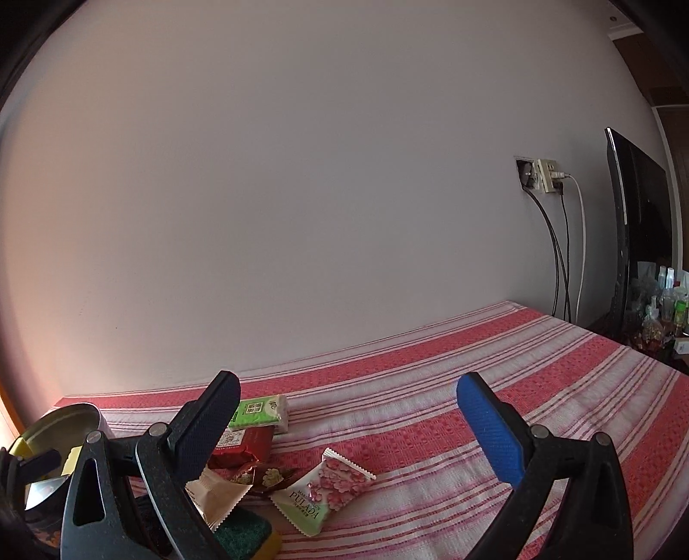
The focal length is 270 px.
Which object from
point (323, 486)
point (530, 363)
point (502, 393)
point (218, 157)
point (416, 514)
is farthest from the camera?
point (218, 157)

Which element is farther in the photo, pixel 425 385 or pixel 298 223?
pixel 298 223

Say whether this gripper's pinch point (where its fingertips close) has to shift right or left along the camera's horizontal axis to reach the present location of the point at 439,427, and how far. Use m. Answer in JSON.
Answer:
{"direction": "right", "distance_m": 0.088}

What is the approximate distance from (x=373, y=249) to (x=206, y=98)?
40.7cm

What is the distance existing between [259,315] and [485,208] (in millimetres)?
465

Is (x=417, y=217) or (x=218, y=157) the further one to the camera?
(x=417, y=217)

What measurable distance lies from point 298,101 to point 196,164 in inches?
7.78

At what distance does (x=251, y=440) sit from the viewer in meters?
0.218

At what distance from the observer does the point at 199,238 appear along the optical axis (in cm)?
37.3

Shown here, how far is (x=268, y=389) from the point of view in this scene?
36.5 cm

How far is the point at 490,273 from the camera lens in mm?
485

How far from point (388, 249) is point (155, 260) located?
0.402 metres

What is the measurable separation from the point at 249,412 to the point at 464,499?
0.235 metres

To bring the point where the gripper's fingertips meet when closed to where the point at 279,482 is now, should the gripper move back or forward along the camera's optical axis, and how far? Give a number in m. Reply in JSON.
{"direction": "forward", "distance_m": 0.043}

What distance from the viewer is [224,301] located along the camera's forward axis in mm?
404

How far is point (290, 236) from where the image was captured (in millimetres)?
401

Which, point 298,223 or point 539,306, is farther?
point 539,306

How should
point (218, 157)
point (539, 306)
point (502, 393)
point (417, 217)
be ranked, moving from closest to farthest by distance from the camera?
point (502, 393), point (218, 157), point (417, 217), point (539, 306)

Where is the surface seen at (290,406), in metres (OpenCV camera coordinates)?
(-0.073, 0.141, 0.313)

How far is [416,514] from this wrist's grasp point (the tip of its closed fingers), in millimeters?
130

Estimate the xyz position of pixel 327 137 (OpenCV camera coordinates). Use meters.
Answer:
(-0.032, -0.257, 0.374)

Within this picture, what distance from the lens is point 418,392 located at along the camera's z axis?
0.953ft

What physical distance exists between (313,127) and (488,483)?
500 mm

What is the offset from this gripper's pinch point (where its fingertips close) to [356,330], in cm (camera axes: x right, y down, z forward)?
(1.5, 2.3, 32.8)

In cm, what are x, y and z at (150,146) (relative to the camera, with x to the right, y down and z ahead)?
(-34.6, -26.4, 31.3)

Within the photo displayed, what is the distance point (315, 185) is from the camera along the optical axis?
1.278ft

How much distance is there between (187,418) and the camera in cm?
6.8
